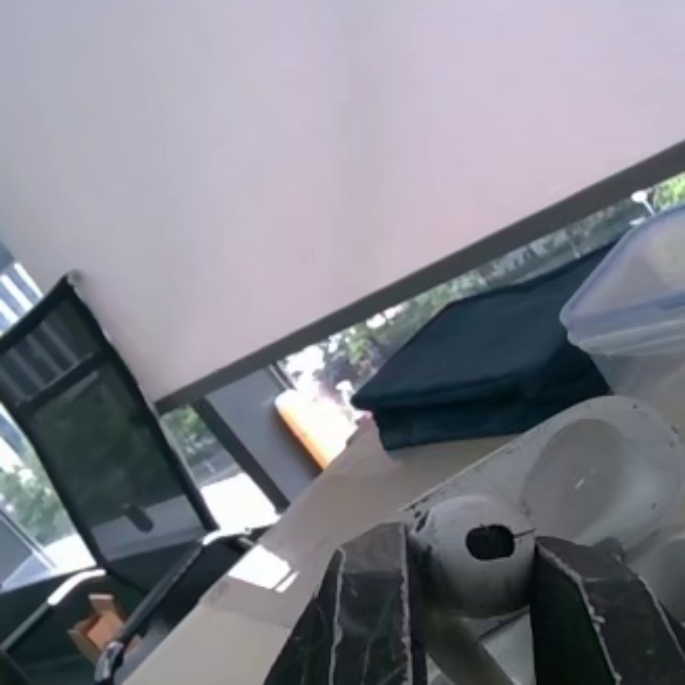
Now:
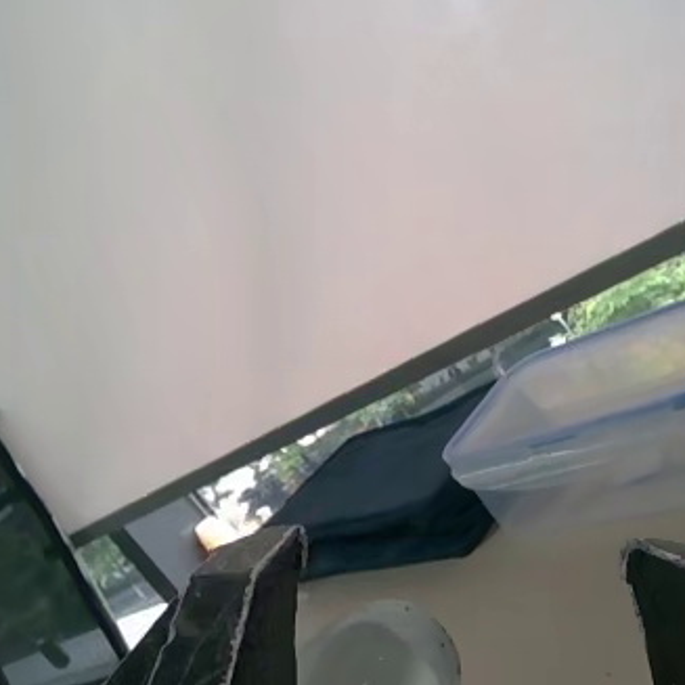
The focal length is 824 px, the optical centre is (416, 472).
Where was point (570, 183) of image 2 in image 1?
[680, 39]
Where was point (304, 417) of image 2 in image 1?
[379, 293]
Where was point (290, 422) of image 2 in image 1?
[365, 297]
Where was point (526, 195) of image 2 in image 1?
[631, 54]
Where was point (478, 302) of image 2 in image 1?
[571, 172]
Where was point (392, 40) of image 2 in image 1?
out of view
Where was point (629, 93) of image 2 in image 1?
out of view
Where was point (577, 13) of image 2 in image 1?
out of view
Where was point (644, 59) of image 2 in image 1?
out of view
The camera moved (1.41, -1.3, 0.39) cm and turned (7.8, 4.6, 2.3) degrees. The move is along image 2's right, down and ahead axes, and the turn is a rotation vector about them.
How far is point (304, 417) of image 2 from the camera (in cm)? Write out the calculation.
In image 1: (379, 293)
Lens distortion: small
With the camera's turn undone = (379, 293) rotated by (-7.8, -4.6, -2.3) degrees = (309, 410)
Parallax in y = 410 - 417 = -7 px, too small to triangulate
Depth ≈ 104.4 cm
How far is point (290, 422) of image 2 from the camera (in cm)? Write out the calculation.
In image 1: (365, 297)
Lens distortion: small
With the camera's turn undone = (365, 297) rotated by (-7.8, -4.6, -2.3) degrees = (295, 414)
Parallax in y = 414 - 422 = -8 px, too small to triangulate
Depth ≈ 105.9 cm
